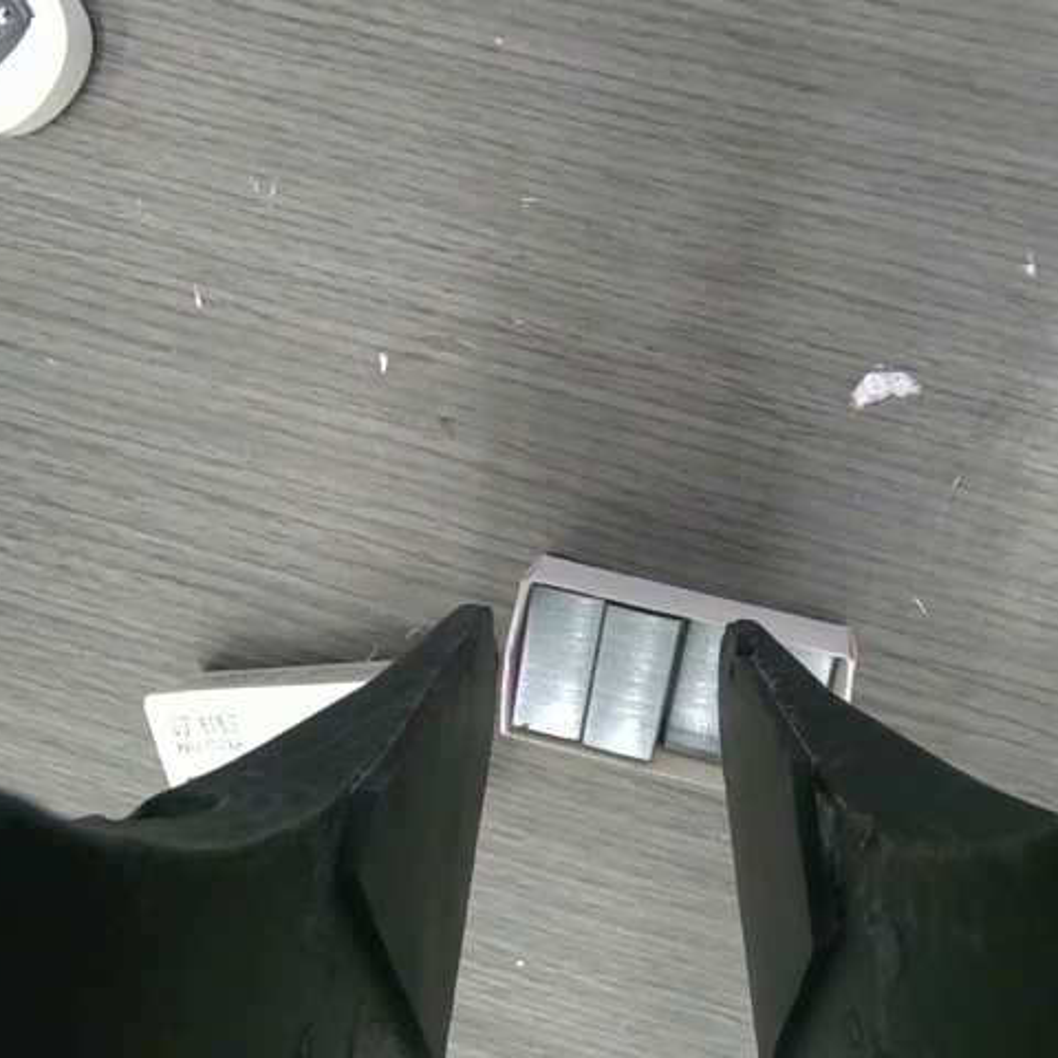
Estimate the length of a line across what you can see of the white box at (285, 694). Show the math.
Real size ≈ 4.3 cm
Edges: (154, 743), (378, 661)
Apparent size = √((378 − 154)² + (743 − 661)²) = 239 px
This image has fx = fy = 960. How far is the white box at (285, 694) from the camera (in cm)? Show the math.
Distance = focal length × real size ÷ apparent size = 960 × 4.3 ÷ 239 = 17.3 cm
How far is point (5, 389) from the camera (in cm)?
17.6
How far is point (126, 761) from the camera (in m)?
0.20
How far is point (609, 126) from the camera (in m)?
0.15
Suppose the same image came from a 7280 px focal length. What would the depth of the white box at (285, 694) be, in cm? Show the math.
Distance = focal length × real size ÷ apparent size = 7280 × 4.3 ÷ 239 = 131.0 cm
